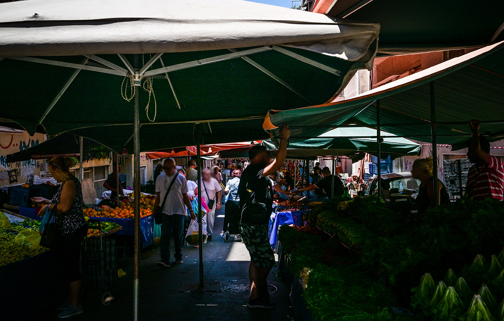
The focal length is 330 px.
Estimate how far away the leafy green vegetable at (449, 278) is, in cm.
237.5
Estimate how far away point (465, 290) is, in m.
2.21
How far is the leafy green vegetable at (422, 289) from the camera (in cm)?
232.4
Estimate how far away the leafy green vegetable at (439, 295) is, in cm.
220.7
